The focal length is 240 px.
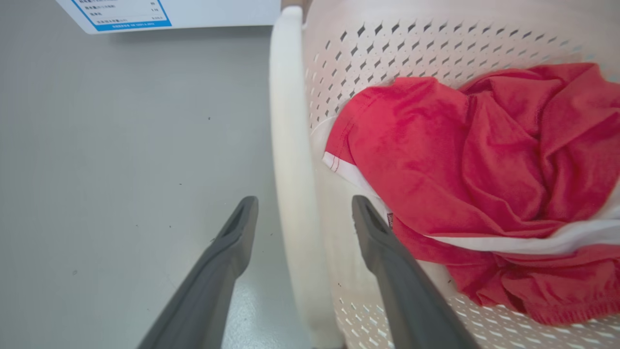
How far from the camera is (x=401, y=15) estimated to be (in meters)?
0.159

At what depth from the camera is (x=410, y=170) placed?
200 millimetres

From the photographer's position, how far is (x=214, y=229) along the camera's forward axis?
0.717ft

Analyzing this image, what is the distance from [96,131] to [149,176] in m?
0.071

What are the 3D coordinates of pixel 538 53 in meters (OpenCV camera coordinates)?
(0.198, -0.114, 0.193)

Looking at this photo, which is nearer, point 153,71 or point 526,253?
point 526,253

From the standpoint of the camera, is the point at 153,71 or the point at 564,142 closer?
the point at 564,142

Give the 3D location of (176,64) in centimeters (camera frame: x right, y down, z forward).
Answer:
(-14.1, -12.8, 24.8)

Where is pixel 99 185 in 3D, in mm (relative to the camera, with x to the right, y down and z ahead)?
(-194, 0, 215)

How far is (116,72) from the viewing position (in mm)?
236

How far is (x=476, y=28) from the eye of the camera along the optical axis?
0.574 ft

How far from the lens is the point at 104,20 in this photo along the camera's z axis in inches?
8.20

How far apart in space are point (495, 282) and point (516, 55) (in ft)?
0.630

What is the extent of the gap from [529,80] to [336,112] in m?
0.167

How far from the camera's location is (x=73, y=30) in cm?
23.7

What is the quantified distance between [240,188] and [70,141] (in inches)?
6.66

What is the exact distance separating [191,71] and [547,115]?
1.072 feet

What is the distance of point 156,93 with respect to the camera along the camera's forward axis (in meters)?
0.239

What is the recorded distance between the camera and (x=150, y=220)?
21.4 centimetres

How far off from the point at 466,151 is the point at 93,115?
0.350 m
